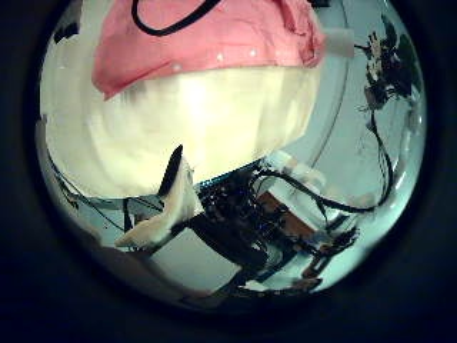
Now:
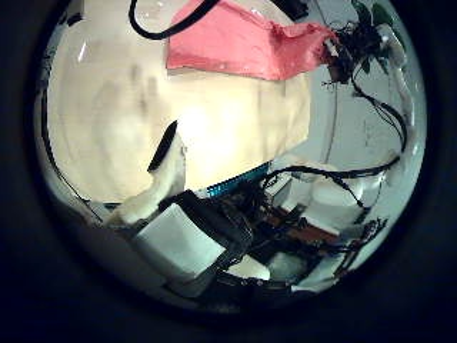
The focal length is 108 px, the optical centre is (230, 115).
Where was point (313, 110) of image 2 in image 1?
[314, 107]
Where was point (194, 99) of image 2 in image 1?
[188, 102]
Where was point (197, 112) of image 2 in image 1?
[191, 116]
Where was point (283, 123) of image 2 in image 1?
[282, 123]
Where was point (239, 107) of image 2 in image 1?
[239, 109]
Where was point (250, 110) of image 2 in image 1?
[251, 112]
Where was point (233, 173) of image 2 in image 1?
[225, 171]
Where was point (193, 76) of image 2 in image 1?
[188, 74]
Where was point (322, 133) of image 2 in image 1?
[317, 131]
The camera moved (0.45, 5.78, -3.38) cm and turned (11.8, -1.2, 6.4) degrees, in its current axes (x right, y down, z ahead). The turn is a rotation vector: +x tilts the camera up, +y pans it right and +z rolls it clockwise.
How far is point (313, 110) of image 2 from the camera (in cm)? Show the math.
Same point in image 1: (314, 107)
Lens distortion: too large to triangulate
Estimated depth: about 96.4 cm
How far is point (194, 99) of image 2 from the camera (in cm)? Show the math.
Same point in image 1: (188, 102)
Lens distortion: small
Corrected for the turn = (188, 102) rotated by (-11.8, 1.2, -6.4) degrees = (191, 129)
Shift in y = 129 - 99 = 30 px
Pixels from centre = 129 - 115 = 14 px
Depth = (focal length * move down - pixels from centre * move ahead) / shift = (108 * 5.78 - 14 * (-3.38)) / 30 = (624.24 - (-47.32)) / 30 = 671.56 / 30 = 22.4 cm
